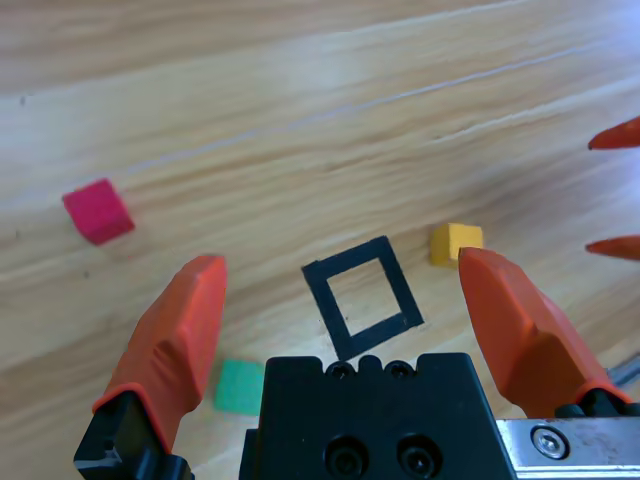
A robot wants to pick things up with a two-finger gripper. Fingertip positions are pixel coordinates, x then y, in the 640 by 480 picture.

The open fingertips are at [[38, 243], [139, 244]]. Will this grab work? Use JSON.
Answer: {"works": false, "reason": "slips"}

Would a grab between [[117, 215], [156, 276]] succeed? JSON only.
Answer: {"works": false, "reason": "finger_hits_object"}

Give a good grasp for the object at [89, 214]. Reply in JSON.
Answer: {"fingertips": [[70, 233], [137, 201]]}

